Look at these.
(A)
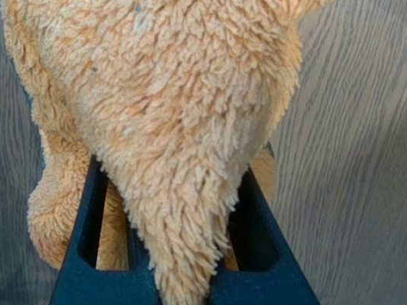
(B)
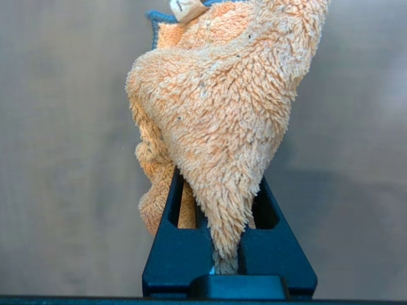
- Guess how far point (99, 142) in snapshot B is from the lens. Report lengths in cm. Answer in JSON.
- {"result_cm": 17.4}
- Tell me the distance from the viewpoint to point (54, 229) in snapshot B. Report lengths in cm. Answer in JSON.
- {"result_cm": 22.3}
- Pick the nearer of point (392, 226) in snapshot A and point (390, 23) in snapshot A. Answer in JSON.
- {"result": "point (390, 23) in snapshot A"}
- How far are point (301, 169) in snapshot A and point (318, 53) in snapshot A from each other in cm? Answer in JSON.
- {"result_cm": 10.7}
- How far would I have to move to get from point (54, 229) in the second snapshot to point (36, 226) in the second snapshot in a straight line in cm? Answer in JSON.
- {"result_cm": 1.9}
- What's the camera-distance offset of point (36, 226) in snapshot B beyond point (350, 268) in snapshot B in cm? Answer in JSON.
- {"result_cm": 4.9}
